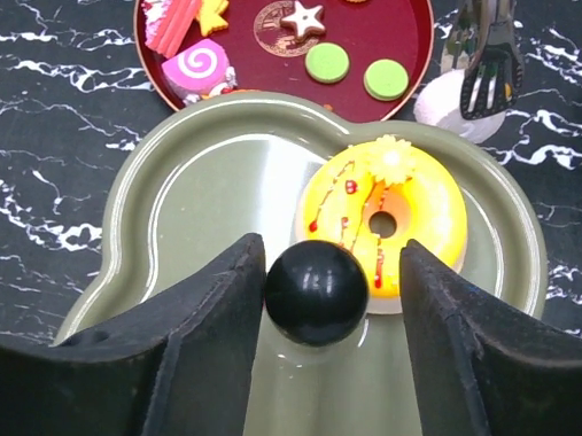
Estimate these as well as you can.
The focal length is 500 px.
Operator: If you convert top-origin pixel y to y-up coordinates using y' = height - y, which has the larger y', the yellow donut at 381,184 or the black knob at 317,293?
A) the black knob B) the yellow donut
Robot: B) the yellow donut
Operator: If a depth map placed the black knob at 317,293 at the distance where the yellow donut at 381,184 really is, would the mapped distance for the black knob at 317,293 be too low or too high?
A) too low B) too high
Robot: B) too high
